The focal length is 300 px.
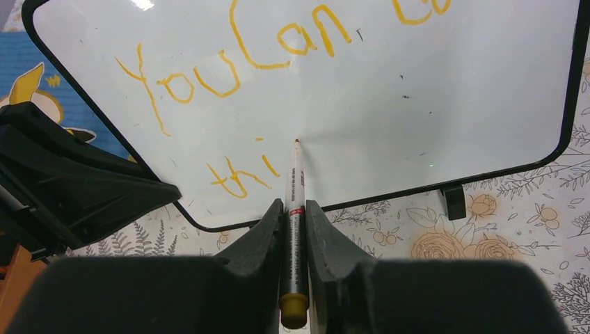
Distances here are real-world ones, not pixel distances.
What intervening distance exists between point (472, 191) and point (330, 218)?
12.1cm

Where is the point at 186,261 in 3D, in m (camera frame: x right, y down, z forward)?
(-0.013, 0.010, 0.034)

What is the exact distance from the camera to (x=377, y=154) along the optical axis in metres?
0.214

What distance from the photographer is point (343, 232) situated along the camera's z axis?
27.1cm

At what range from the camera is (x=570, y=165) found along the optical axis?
0.234m

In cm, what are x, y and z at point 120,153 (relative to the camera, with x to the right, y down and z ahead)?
(-20.7, -2.0, 34.8)

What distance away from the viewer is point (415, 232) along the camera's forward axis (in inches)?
10.00

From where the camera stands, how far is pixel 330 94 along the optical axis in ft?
0.620

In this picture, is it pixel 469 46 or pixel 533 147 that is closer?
pixel 469 46

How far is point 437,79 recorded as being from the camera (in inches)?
6.91

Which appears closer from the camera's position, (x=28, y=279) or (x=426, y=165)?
(x=426, y=165)

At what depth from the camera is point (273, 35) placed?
6.68 inches

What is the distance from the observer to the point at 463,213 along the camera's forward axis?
0.749 feet

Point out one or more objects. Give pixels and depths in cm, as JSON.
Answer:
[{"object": "marker", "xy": [293, 188], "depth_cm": 15.8}]

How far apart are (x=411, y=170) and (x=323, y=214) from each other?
0.403ft

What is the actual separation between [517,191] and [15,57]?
2.349ft

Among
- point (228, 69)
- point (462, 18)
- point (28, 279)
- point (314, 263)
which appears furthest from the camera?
point (28, 279)

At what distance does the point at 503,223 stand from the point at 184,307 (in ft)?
0.890
